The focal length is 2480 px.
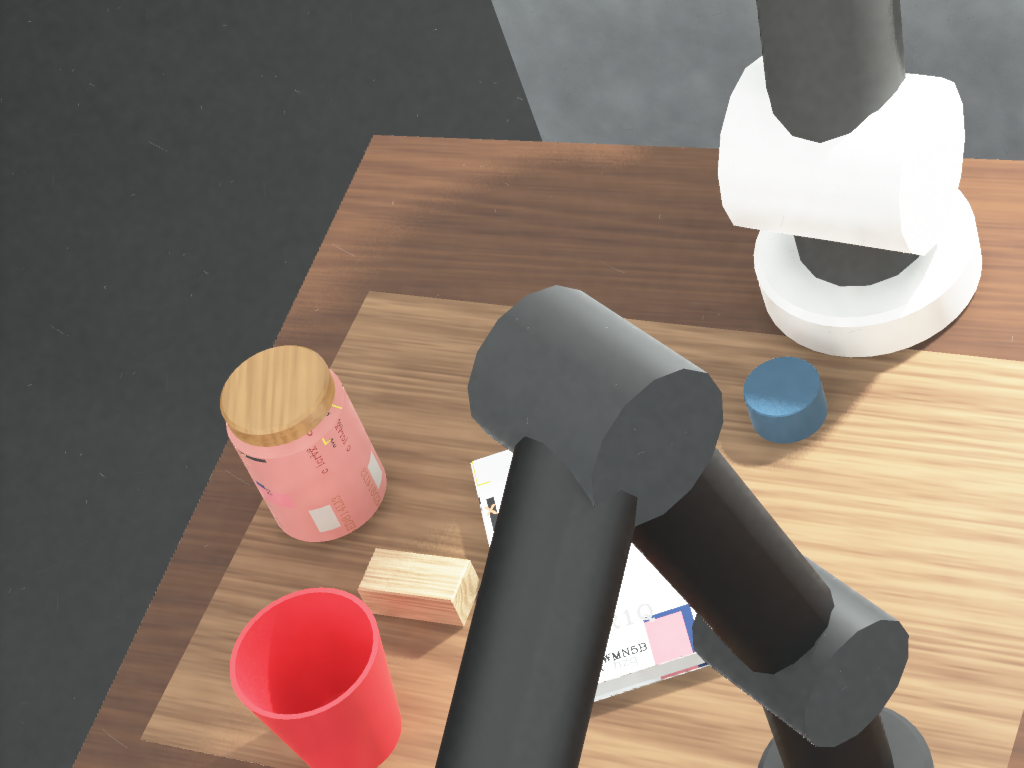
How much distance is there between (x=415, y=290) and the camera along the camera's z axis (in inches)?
62.69

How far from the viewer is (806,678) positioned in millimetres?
1108

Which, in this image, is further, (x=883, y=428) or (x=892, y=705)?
(x=883, y=428)

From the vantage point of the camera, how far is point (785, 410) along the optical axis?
1.411m

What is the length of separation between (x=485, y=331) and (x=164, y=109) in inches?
62.26

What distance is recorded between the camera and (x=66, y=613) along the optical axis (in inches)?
100.74

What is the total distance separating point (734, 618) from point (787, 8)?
0.399 m

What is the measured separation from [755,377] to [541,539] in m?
0.520

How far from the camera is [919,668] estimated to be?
130.7 centimetres

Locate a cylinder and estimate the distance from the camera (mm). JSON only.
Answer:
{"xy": [785, 399], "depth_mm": 1417}

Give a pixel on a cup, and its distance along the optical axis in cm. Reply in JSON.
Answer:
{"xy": [314, 671], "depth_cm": 138.1}

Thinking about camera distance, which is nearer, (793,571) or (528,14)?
(793,571)

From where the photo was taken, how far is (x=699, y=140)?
6.360 ft

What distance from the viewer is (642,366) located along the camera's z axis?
93.2 cm

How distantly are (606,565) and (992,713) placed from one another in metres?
0.412

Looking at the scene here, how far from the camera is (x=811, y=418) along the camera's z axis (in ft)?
4.654

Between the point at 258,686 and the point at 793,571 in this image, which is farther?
the point at 258,686

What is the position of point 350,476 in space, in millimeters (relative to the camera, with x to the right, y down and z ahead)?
(-94, 54, 1442)

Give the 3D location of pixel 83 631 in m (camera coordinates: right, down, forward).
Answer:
(-0.438, 0.253, 2.537)
